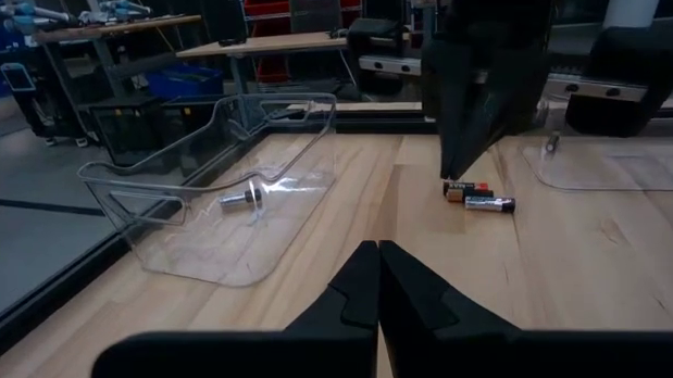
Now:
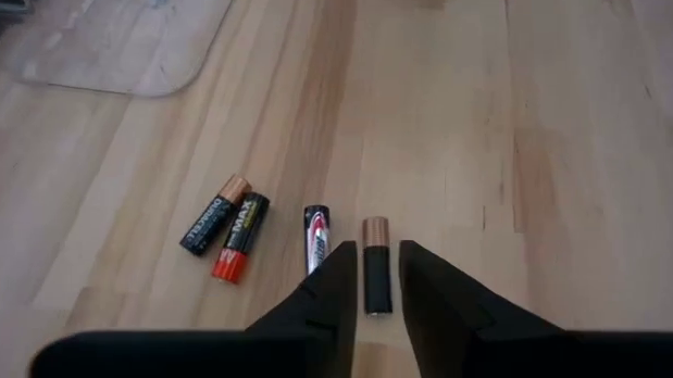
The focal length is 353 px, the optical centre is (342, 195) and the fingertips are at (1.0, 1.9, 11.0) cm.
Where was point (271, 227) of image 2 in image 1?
out of view
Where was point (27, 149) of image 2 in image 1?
[132, 318]
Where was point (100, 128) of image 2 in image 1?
[189, 307]
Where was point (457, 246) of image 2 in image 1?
out of view
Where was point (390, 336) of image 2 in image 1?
out of view
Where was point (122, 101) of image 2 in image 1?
[210, 288]
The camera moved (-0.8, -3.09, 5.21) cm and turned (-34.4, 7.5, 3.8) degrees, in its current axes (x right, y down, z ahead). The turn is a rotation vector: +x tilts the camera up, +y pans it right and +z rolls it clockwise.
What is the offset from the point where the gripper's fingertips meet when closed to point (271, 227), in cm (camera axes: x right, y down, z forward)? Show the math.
Match in image 1: out of view, so can't triangulate
Estimated depth: about 19.5 cm
Right of the camera = (x - centre x) * depth / focal length = (271 - 342) * 19.5 / 353 = -3.9 cm
Down from the camera = (y - centre y) * depth / focal length = (227 - 195) * 19.5 / 353 = 1.8 cm
Offset = (right, down, depth) - fingertips = (-3.9, 1.8, 19.5) - (1.0, 1.9, 11.0) = (-4.9, -0.1, 8.5) cm
Between the fingers? no
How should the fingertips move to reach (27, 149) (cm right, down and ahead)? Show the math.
Match in image 1: (132, 318)
Lens distortion: small
Without the rotation = (132, 318) rotated by (34.4, -7.5, -3.8) degrees = (75, 116)
Parallax in x = 75 - 27 = 48 px
Pixels from centre = 75 - 342 = -267 px
Depth = (focal length * move right - pixels from centre * move ahead) / parallax = (353 * (-0.8) - (-267) * 5.21) / 48 = (-282.4 - (-1391.07)) / 48 = 1108.67 / 48 = 23.1 cm
Right of the camera: about -20.9 cm
Down from the camera: about -3.1 cm
Offset = (right, down, depth) - fingertips = (-20.9, -3.1, 23.1) - (1.0, 1.9, 11.0) = (-21.9, -5.0, 12.1) cm
Between the fingers? no
